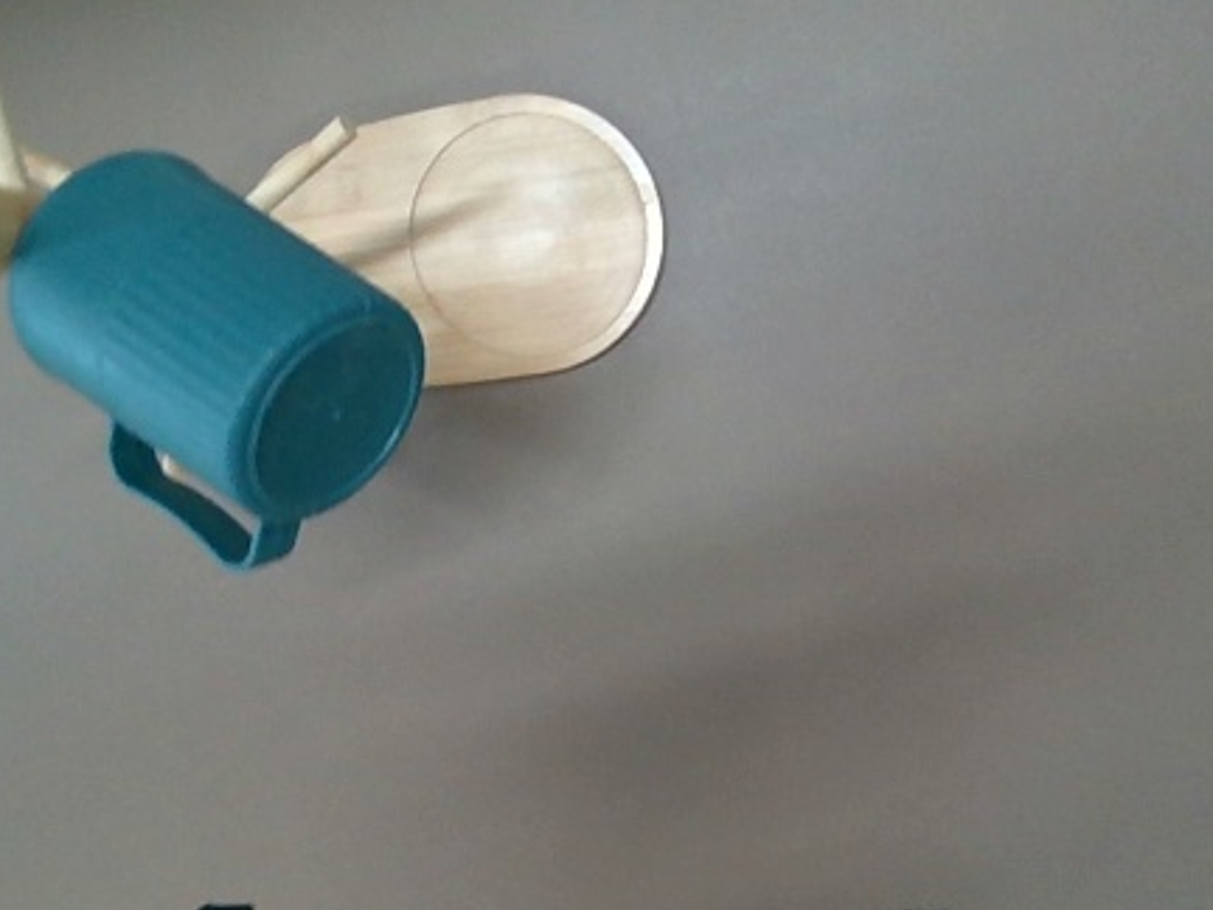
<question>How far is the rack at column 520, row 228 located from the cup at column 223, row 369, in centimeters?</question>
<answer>27.6 cm</answer>
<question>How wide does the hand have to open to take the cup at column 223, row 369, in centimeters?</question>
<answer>11.9 cm</answer>
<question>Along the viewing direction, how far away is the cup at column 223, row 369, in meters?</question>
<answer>0.291 m</answer>
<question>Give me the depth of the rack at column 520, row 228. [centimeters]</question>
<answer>54.1 cm</answer>
